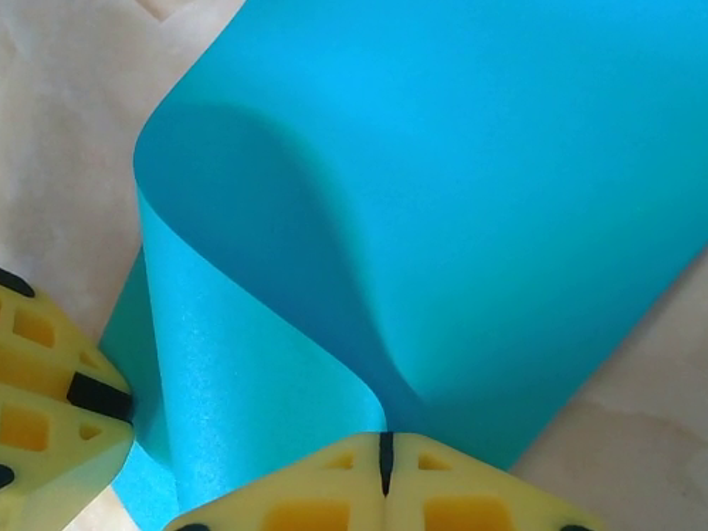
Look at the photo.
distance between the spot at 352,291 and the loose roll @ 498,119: 1.5 inches
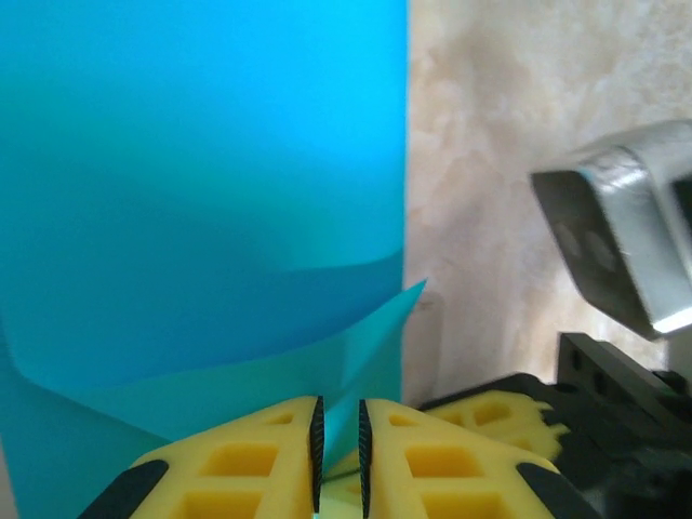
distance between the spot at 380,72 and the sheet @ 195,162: 2.2 inches
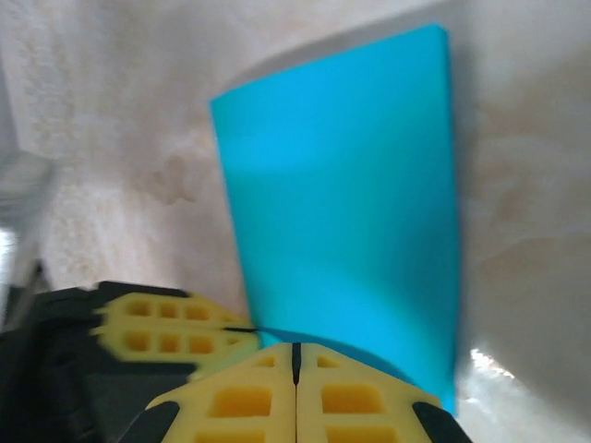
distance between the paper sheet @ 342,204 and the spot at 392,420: 2.6 inches
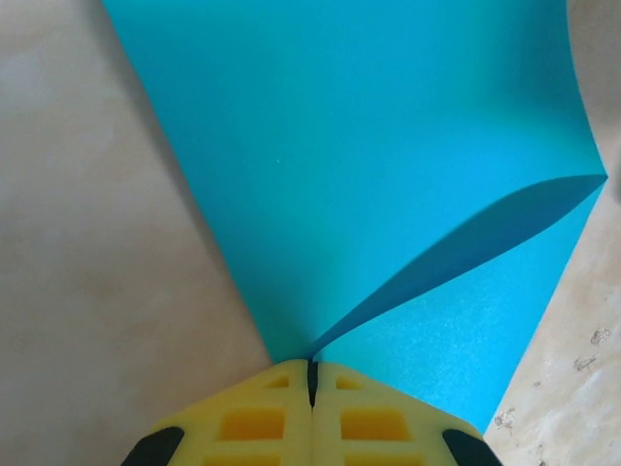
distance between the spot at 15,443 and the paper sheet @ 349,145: 3.2 inches
